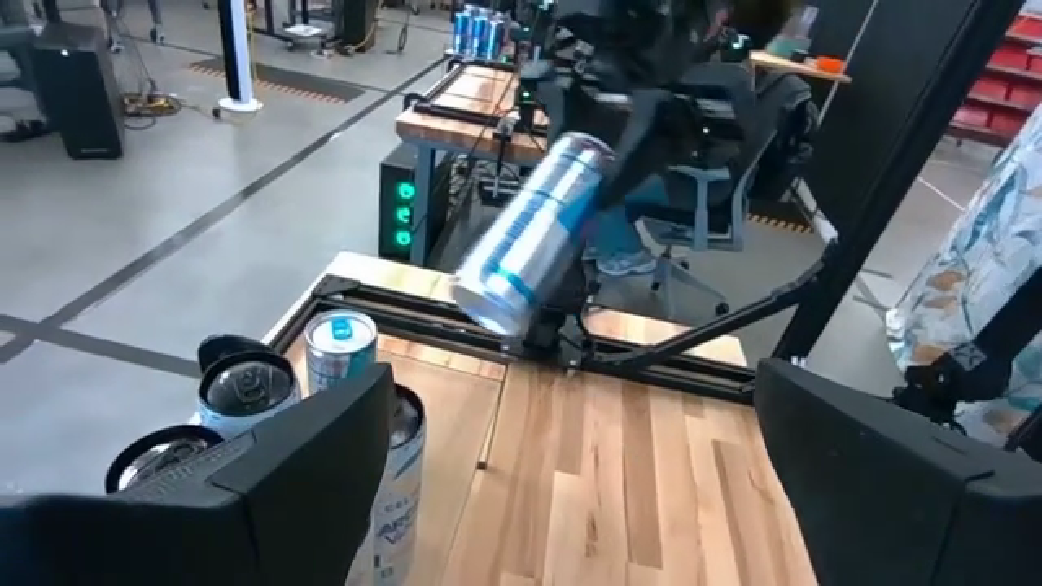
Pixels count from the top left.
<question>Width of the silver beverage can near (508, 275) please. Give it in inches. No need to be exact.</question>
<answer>around 2 in</answer>
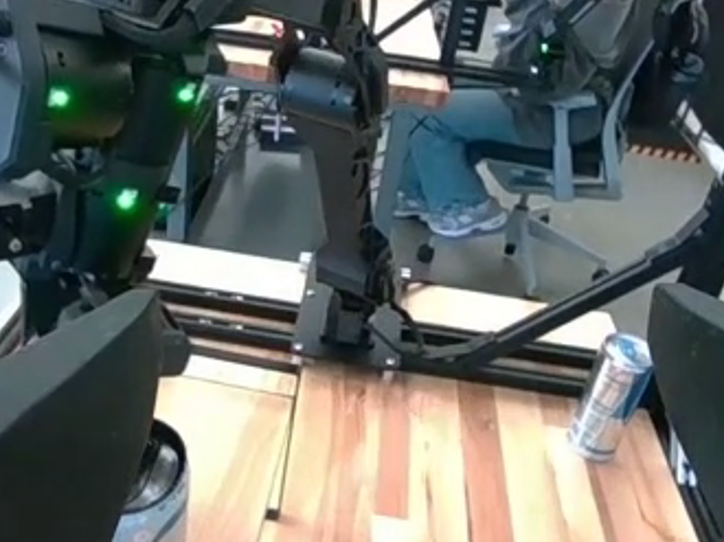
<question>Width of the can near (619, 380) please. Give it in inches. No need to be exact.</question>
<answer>around 2 in</answer>
